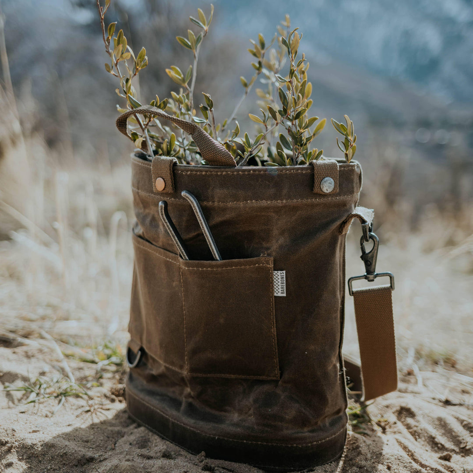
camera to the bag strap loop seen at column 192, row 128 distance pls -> The camera is 70.0 centimeters from the bag strap loop seen at column 192, row 128.
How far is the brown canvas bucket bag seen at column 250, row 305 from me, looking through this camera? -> Its depth is about 70.1 centimeters.
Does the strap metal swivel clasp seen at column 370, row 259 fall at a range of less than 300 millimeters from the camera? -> no
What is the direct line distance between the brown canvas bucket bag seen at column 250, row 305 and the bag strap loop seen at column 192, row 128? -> approx 21.8 centimeters
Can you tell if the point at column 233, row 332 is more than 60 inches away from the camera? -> no
